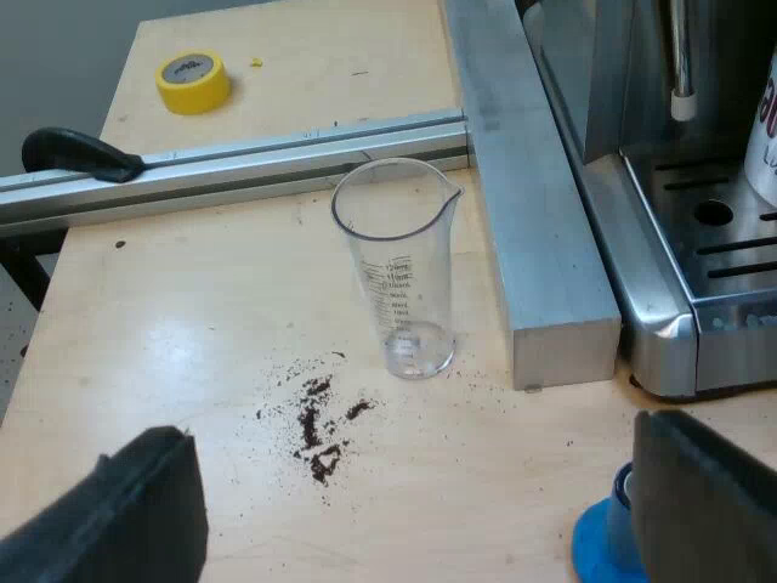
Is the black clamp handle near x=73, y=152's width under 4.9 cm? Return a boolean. True
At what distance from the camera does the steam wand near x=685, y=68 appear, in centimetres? The depth is 36.7 cm.
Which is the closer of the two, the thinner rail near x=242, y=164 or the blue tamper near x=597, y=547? I'd say the blue tamper.
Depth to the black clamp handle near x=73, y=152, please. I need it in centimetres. The black clamp handle near x=73, y=152 sits about 50.3 cm away.
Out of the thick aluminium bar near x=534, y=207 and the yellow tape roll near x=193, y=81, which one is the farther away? Farther: the yellow tape roll
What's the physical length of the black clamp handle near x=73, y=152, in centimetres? It comes to about 8.7 cm.
